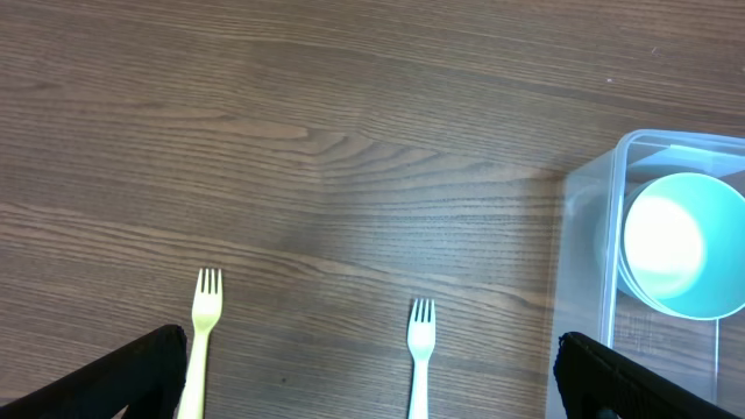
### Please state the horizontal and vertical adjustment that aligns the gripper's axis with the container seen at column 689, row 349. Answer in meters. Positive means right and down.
(+0.304, +0.207)

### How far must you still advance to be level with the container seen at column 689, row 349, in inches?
7.7

